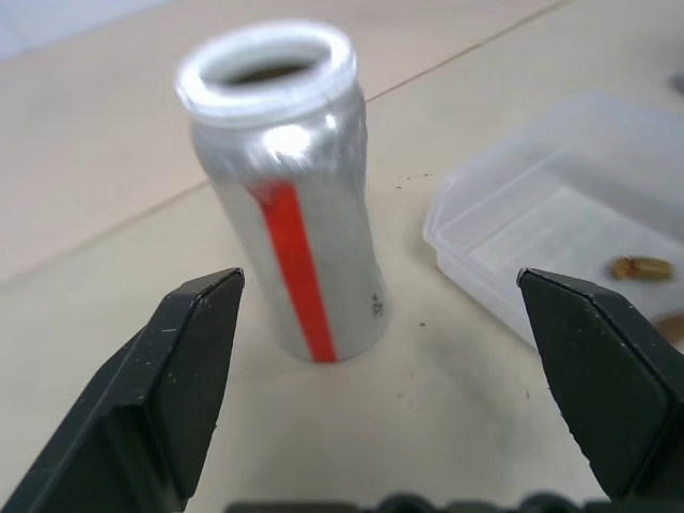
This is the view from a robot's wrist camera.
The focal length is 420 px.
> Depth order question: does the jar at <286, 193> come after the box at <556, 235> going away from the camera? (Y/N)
N.
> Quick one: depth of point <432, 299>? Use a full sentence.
The z-distance from the camera to point <432, 299> is 7.1 inches.
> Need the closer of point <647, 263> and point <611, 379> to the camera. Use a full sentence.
Point <647, 263> and point <611, 379> differ in depth, and the closer of them is point <611, 379>.
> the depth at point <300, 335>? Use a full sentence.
In camera coordinates, point <300, 335> has a depth of 6.2 inches.
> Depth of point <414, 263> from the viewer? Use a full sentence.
Point <414, 263> sits 7.7 inches from the camera.
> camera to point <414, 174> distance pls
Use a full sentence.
By my estimate, point <414, 174> is 9.3 inches from the camera.
